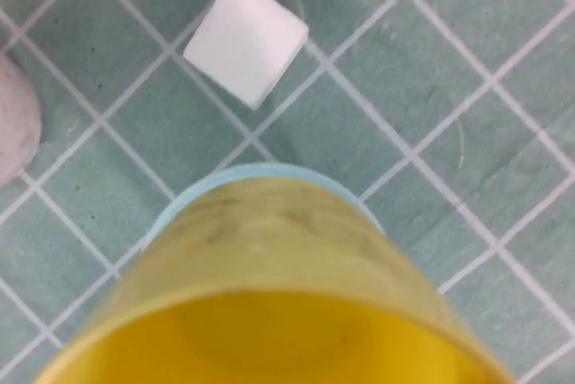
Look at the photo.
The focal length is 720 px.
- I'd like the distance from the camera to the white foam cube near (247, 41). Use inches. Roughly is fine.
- About 11 inches
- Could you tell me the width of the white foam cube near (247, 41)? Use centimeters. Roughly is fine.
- About 4 centimeters
